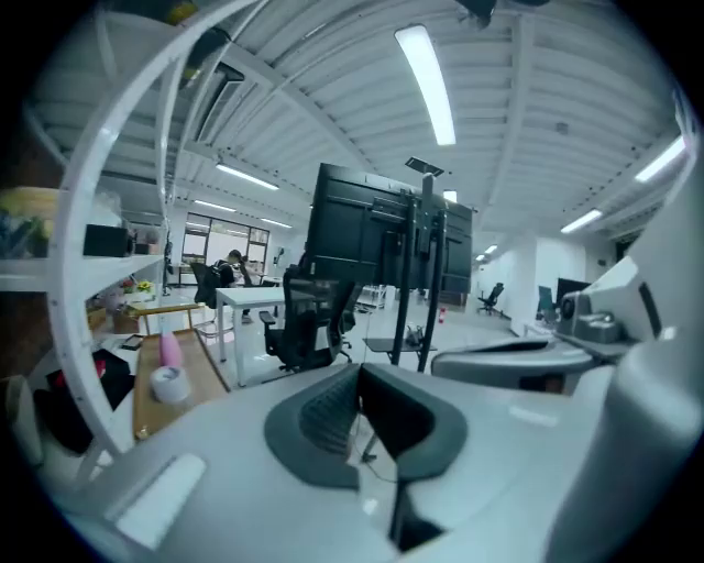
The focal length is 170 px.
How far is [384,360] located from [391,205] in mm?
1746

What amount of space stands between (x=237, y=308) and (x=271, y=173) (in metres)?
2.994

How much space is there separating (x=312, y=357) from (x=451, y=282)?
105.2 cm

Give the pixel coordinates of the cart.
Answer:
[196, 362]

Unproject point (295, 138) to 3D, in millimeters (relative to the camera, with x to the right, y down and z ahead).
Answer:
(-839, -2041, 1843)

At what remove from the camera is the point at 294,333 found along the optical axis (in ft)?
3.203

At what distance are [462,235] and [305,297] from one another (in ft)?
3.593

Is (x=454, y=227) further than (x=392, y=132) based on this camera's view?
No

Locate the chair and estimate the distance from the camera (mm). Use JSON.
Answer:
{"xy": [304, 324], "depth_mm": 1008}

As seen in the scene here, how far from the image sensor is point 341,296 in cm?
116.6

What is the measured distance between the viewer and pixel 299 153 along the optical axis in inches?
86.47

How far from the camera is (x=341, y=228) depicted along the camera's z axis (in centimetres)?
87.2

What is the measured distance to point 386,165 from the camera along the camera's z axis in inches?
93.18

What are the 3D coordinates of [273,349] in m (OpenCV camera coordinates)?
(-0.560, 0.466, 1.035)

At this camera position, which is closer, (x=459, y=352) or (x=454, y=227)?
(x=459, y=352)

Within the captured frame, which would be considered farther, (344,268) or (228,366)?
(228,366)

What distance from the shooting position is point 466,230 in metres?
1.106

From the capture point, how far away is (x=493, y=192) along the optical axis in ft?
7.251

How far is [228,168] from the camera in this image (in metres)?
1.953

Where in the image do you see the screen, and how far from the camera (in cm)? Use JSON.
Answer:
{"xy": [378, 225], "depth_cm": 91.8}
